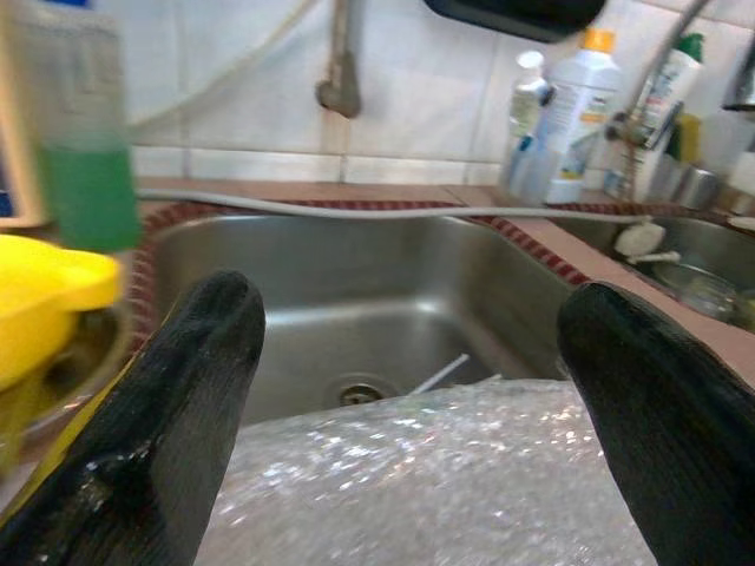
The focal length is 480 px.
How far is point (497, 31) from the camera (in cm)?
60.5
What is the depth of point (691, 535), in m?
0.07
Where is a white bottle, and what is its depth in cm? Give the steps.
Location: (585, 79)
Endpoints: (538, 203), (601, 30)
Size in pixels = sqrt((601 - 538)**2 + (203 - 30)**2) = 184 px
Actual size ~ 23.1 cm
Distance = focal length * actual size / size in pixels = 480 * 23.1 / 184 = 60.3 cm
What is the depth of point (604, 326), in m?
0.09
